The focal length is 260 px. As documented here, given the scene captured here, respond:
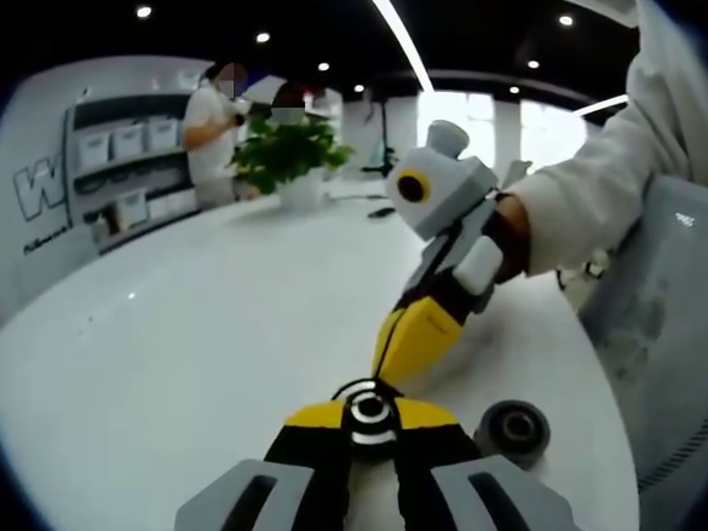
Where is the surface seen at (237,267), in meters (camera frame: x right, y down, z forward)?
(-0.172, 0.002, 0.356)

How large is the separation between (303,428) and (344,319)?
0.149 m

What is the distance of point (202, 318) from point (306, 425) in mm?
209

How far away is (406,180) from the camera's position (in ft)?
0.604

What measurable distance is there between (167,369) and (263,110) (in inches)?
134.84

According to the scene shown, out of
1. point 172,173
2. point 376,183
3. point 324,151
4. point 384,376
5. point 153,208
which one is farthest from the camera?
point 172,173

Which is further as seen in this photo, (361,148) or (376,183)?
(361,148)

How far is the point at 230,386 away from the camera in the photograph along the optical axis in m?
0.151

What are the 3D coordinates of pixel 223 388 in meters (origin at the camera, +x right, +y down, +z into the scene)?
(-0.093, 0.084, 0.148)

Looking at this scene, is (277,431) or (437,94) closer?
(277,431)

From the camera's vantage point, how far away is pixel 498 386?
0.452 feet

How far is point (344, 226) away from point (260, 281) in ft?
0.884

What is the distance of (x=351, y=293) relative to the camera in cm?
26.9

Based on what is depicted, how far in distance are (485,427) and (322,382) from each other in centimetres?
10.5

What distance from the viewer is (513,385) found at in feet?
0.447

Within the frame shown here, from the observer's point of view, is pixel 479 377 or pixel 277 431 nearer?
pixel 277 431

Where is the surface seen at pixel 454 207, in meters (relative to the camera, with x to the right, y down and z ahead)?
(0.073, -0.043, 0.175)

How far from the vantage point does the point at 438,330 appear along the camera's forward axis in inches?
4.74

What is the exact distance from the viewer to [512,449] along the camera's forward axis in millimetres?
80

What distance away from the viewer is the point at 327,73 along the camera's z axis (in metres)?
3.827

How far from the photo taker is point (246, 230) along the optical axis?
0.583 metres

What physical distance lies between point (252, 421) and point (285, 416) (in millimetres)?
21

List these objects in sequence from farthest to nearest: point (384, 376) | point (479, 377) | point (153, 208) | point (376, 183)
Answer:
point (153, 208), point (376, 183), point (479, 377), point (384, 376)
